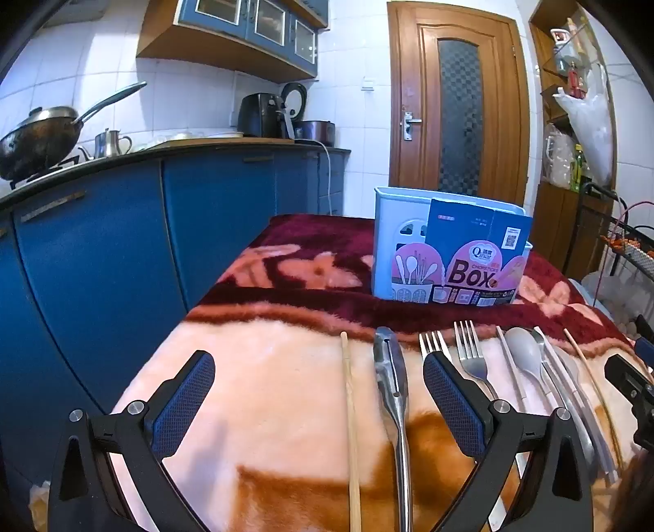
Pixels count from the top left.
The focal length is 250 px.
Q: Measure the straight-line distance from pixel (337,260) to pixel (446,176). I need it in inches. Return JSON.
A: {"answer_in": 51.1}
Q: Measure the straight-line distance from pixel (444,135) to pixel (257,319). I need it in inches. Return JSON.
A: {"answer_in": 58.4}
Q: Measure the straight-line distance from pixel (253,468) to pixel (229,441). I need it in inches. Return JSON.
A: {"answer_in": 0.9}
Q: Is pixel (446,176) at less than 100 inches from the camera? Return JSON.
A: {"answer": true}
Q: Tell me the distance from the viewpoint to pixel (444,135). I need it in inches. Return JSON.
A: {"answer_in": 45.3}
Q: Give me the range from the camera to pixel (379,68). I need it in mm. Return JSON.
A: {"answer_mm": 1114}
